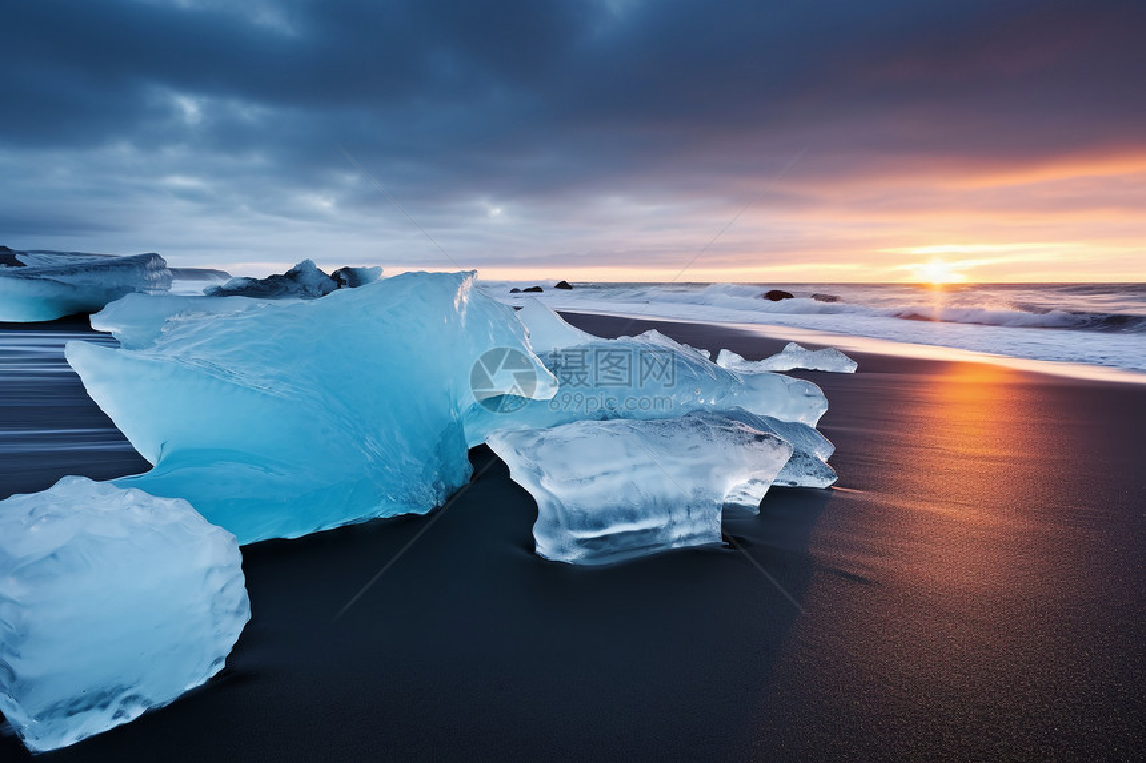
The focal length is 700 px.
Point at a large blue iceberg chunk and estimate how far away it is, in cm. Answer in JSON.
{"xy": [311, 401], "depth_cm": 246.2}
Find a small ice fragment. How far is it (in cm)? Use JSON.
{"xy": [636, 482], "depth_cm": 227.0}
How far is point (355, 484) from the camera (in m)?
2.399
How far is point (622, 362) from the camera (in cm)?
350.8
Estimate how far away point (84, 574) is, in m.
1.494
